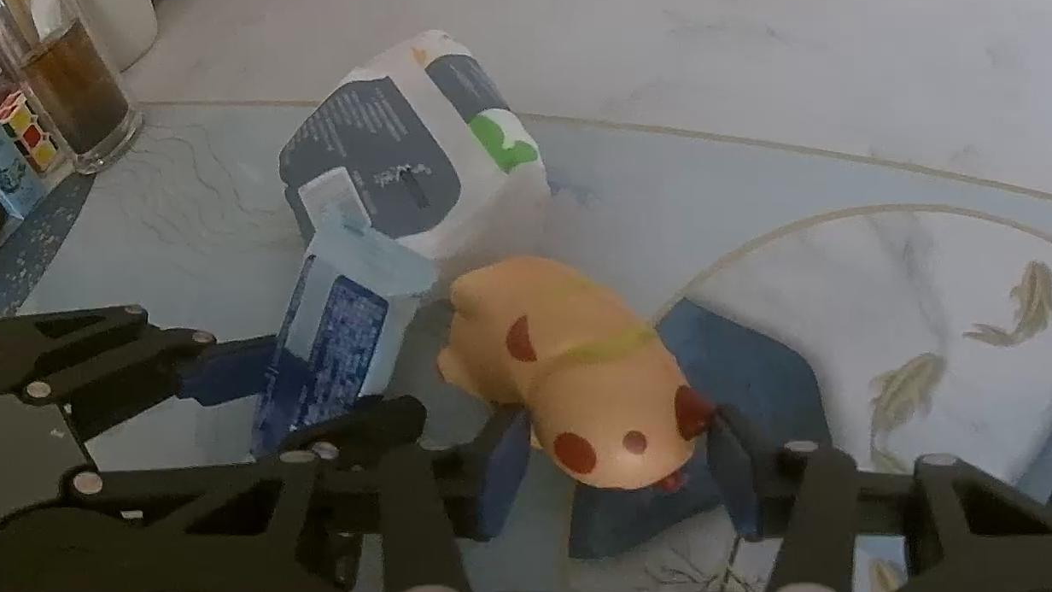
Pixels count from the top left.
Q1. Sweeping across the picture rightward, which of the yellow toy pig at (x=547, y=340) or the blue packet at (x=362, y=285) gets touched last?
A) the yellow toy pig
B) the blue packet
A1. A)

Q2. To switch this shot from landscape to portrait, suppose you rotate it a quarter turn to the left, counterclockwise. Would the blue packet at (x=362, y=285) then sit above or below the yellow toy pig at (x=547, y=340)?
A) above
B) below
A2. B)

